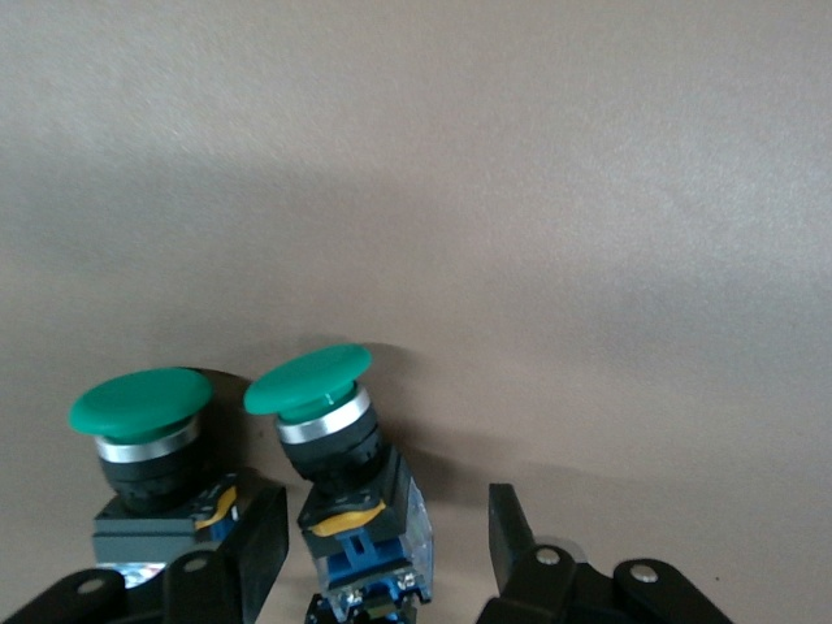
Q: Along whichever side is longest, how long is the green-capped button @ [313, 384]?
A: I make the green-capped button @ [313, 384] about 37 millimetres.
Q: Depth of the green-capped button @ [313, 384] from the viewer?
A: Maybe 140 millimetres.
